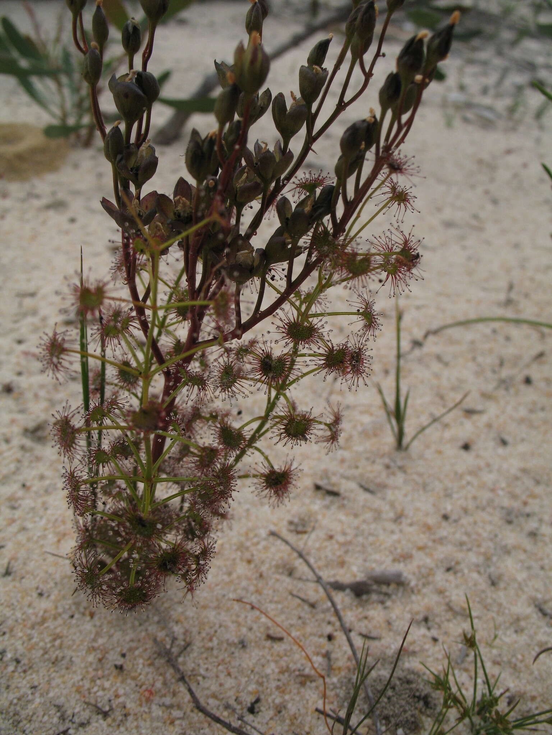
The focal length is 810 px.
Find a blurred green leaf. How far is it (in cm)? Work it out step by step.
Pixel: (191, 103)
Edges: (159, 101), (214, 105)
Size in pixels = sqrt((214 - 159)^2 + (105 - 101)^2) = 55 px
Physical size ≈ 1.5 cm
Distance = focal length * physical size / size in pixels = 810 * 1.5 / 55 = 22.1 cm
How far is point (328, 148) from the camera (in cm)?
26.1
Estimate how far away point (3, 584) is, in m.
0.123
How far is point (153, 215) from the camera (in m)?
0.099
